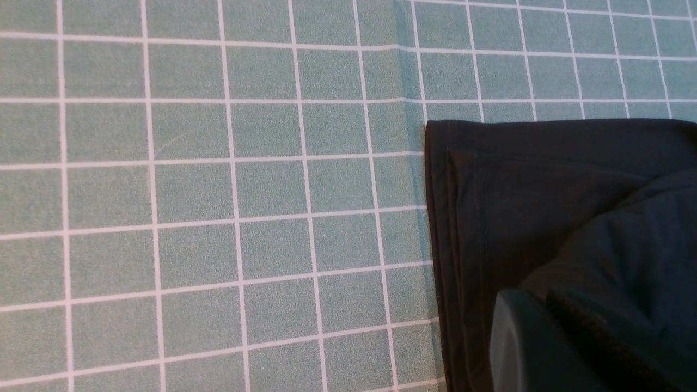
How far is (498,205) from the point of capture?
37.3cm

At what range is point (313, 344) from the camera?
0.318 metres

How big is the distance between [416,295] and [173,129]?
0.196m

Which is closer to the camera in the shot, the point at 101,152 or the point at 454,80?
the point at 101,152

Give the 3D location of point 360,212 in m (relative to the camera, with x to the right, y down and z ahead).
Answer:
(0.008, 0.007, 0.341)

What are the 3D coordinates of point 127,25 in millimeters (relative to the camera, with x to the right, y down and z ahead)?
(-141, -112, 312)

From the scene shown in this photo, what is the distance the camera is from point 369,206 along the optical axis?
34.3 centimetres

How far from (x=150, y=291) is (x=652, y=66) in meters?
0.458

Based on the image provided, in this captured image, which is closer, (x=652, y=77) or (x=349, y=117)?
(x=349, y=117)

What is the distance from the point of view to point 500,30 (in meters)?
0.405

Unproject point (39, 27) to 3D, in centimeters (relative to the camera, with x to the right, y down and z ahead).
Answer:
(-18.7, -10.5, 29.7)

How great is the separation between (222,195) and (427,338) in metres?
0.170

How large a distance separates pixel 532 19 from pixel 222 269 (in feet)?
1.062

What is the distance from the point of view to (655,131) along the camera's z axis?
0.427 m

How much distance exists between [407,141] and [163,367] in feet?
0.718

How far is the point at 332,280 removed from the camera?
0.328 meters

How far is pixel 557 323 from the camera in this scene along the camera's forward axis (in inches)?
3.87

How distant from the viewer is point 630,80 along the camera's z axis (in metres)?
0.438

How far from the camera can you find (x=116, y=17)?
0.311m

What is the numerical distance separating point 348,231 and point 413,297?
0.065 meters
